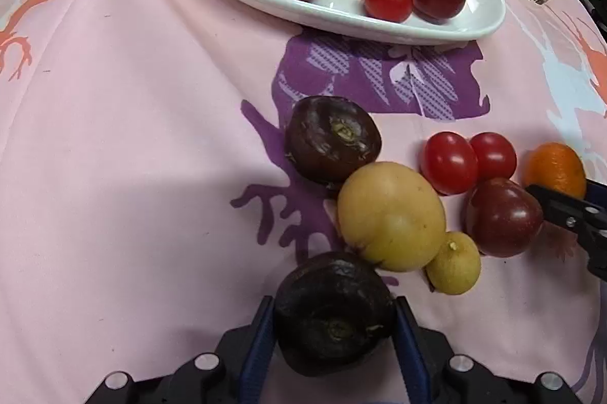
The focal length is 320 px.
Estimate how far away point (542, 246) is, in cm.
16.6
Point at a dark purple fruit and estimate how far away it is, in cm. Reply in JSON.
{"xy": [331, 137], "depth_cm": 12.6}
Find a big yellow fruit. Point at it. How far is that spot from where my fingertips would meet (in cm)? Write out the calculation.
Where the fingertips would meet: pixel (332, 305), depth: about 13.1 cm
Big yellow fruit: pixel (390, 213), depth: about 10.8 cm
Forward = object depth - fingertip depth = 10.8 - 13.1 = -2.3 cm
Right of the fingertips: about 2.0 cm
Down from the fingertips: about -3.8 cm
Distance = sqrt(forward^2 + right^2 + down^2) = sqrt((-2.3)^2 + 2.0^2 + (-3.8)^2) = 4.9 cm
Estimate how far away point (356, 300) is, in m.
0.103
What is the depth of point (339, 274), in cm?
10.6
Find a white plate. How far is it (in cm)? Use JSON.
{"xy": [481, 19], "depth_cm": 17.9}
